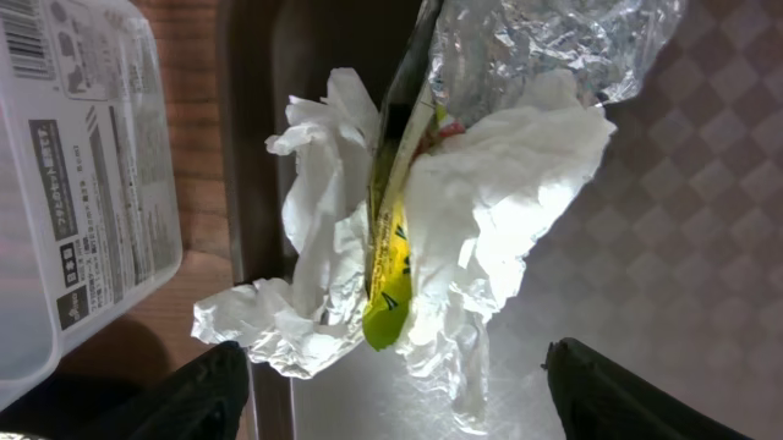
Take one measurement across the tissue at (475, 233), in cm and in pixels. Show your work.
True size ≈ 10.5 cm
Edges: (414, 376), (545, 73)
Apparent size = √((545 − 414)² + (376 − 73)²) = 330 px
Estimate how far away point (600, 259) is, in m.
0.155
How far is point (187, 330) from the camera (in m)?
0.177
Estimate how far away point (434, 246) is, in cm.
10.4
